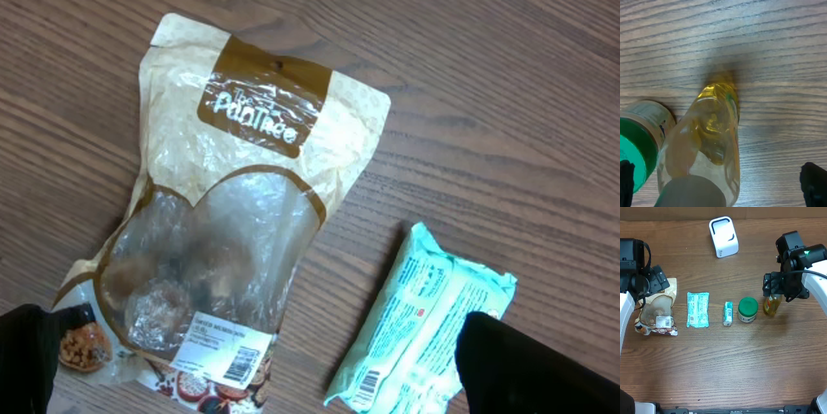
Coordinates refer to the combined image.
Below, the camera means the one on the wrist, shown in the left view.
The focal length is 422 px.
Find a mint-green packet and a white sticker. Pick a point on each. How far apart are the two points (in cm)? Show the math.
Mint-green packet: pixel (422, 323), depth ~ 25.7 cm
White sticker: pixel (225, 356), depth ~ 23.7 cm
Difference across the image ~ 12.0 cm
Depth difference = 25.7 - 23.7 = 2.0 cm
Straight-line distance = sqrt(difference across the image**2 + depth difference**2) = sqrt(12.0**2 + 2.0**2) = 12.2 cm
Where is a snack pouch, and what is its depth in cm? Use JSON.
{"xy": [225, 207], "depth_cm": 24.6}
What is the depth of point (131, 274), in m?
0.231
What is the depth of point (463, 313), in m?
0.258
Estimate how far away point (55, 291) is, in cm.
26.5
